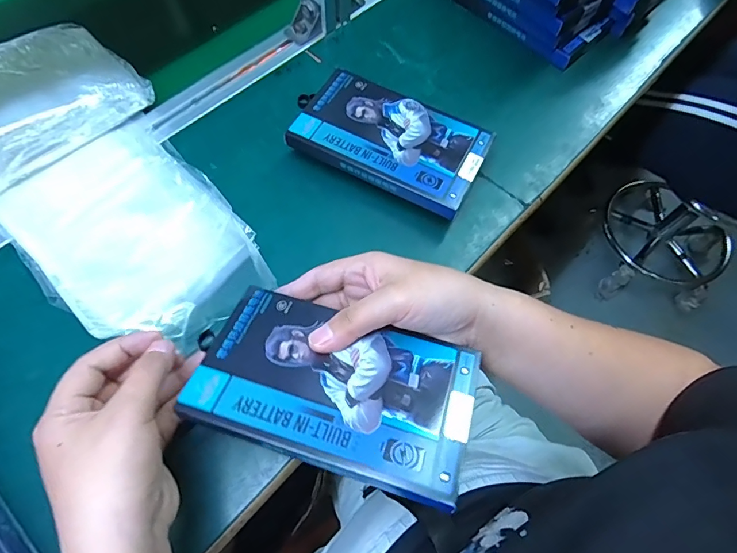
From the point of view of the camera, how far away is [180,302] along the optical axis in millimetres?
329

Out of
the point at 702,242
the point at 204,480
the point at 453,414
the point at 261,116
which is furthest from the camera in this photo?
the point at 702,242

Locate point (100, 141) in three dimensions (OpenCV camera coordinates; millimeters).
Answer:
(-248, -125, 402)

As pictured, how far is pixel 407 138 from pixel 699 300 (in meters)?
1.09

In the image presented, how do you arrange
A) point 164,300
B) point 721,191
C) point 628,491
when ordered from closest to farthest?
point 628,491, point 164,300, point 721,191

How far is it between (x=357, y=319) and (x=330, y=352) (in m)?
0.03

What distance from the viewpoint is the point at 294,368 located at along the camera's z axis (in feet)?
0.87

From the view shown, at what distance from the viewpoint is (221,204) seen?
37.7 cm

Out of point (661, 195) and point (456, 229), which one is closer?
point (456, 229)

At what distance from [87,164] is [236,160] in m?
0.13

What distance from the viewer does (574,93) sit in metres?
0.47

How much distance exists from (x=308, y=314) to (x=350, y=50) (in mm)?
330

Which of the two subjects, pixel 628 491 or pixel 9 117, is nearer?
pixel 628 491

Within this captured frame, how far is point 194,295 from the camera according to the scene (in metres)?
0.33

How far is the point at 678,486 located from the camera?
168 millimetres

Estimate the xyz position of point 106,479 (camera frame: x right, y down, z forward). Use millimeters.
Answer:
(-128, 99, 211)

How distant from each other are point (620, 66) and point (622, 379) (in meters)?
0.40

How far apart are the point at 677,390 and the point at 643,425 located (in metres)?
0.03

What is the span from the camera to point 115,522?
0.668 ft

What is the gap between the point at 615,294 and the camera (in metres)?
1.12

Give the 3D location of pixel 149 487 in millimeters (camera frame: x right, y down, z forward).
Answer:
(-112, 108, 221)

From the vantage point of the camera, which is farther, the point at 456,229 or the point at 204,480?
the point at 456,229

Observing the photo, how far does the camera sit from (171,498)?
0.24 m
